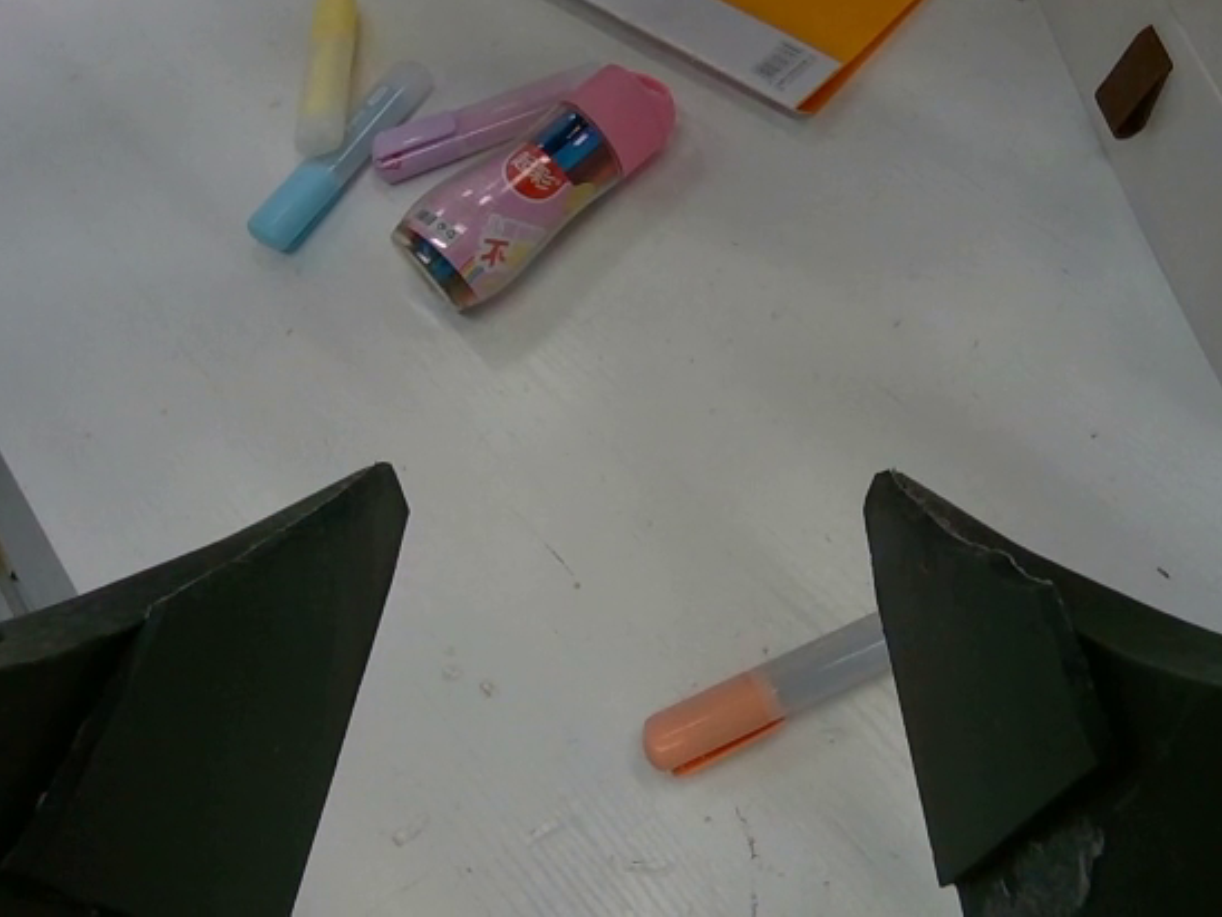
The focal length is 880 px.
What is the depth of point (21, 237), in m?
0.451
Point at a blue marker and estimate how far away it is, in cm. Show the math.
Location: (308, 192)
Opposite edges: (263, 245), (420, 65)
Size in pixels = √((420 - 263)² + (245 - 65)²) = 239 px
True size ≈ 11.9 cm
Depth = focal length · true size / size in pixels = 880 · 11.9 / 239 = 43.8 cm
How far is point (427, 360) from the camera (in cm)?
37.4
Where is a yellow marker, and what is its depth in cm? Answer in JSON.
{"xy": [319, 134], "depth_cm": 40.6}
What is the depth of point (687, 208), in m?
0.382
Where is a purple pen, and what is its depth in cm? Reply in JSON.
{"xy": [413, 148], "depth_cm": 40.7}
